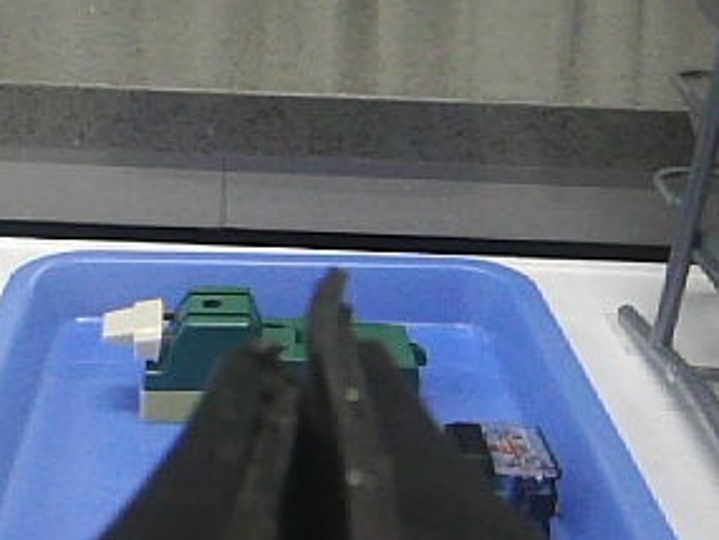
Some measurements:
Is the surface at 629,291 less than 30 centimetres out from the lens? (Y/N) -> N
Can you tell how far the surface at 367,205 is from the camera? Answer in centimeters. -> 73.9
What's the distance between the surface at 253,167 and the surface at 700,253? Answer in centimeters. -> 26.4
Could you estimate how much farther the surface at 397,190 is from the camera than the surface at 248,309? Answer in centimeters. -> 19.1
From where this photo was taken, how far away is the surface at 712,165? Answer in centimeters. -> 55.7
